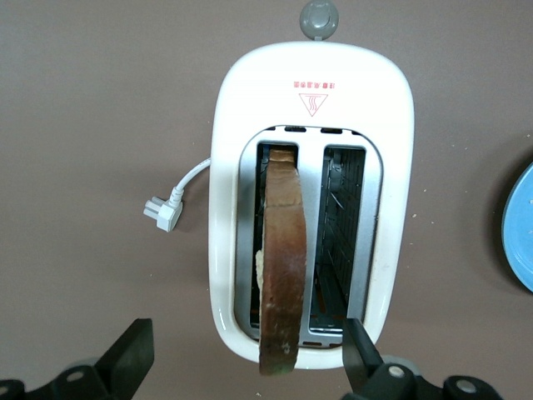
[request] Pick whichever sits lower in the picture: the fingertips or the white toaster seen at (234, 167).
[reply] the fingertips
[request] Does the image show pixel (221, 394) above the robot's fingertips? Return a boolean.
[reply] false
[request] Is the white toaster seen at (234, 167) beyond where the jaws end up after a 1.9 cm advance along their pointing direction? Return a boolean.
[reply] true
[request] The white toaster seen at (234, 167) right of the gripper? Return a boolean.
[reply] false
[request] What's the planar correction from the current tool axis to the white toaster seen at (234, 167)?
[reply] left 1.1 cm and up 8.1 cm
